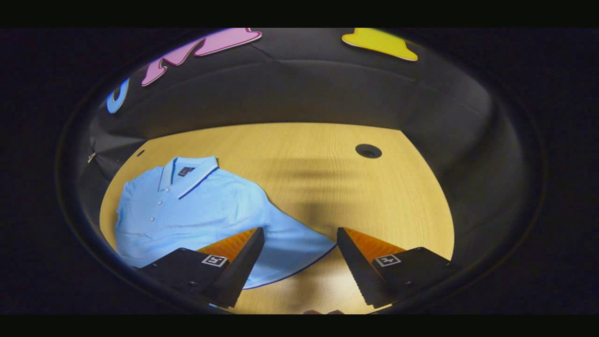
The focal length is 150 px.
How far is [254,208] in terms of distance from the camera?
21.4 centimetres

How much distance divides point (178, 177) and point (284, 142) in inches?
10.72

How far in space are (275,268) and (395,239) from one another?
17.8 cm

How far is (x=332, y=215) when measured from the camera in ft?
0.70

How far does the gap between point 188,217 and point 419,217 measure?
402 millimetres

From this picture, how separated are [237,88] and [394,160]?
44.1cm

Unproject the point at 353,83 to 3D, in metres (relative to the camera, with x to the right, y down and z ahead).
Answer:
(0.128, -0.245, 0.286)

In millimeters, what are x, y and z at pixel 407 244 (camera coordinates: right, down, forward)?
(167, 128, 163)

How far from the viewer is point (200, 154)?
333 millimetres

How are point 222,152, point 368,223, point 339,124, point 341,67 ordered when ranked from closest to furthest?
point 368,223 < point 341,67 < point 222,152 < point 339,124

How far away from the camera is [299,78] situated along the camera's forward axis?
286 mm

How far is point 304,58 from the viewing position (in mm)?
235

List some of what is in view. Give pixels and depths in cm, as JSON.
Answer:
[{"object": "pale wood-grain table", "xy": [355, 196], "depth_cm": 23.7}]

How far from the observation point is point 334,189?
25.0cm

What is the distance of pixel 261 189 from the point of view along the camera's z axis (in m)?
0.24

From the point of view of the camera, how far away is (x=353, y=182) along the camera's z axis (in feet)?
0.86

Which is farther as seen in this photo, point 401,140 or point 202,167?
point 401,140

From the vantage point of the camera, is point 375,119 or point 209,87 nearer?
point 209,87
